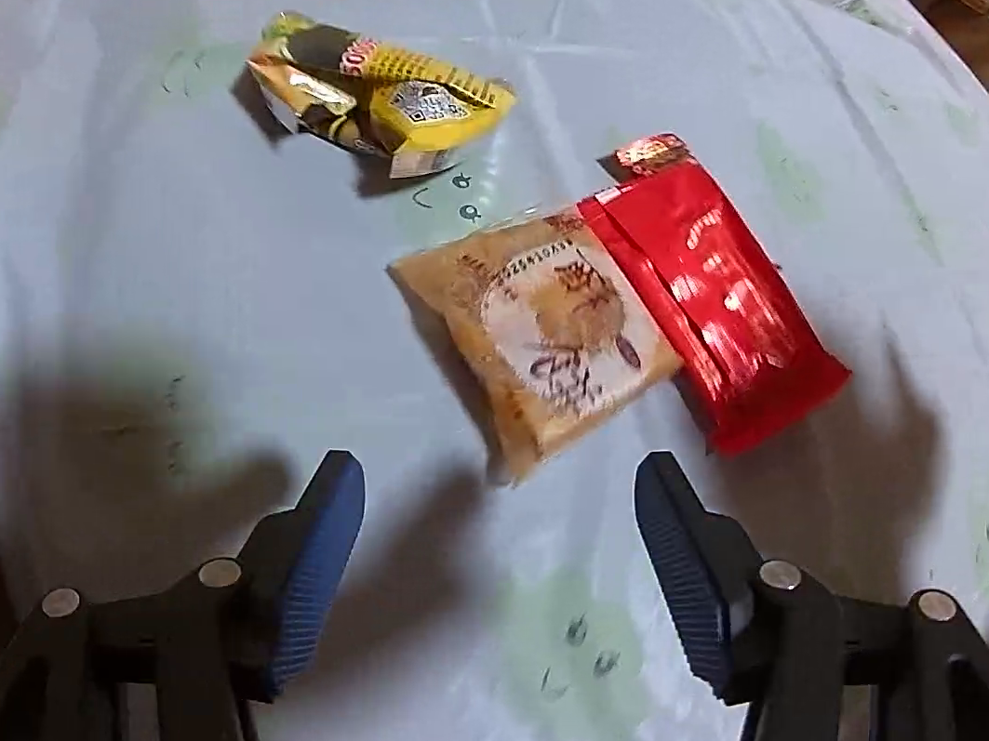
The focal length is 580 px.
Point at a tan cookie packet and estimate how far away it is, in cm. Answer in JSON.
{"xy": [543, 329], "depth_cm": 17.6}
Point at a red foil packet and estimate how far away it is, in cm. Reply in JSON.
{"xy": [715, 299], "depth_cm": 20.2}
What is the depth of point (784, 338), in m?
0.199
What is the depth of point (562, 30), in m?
0.280
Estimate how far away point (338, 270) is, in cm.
19.1
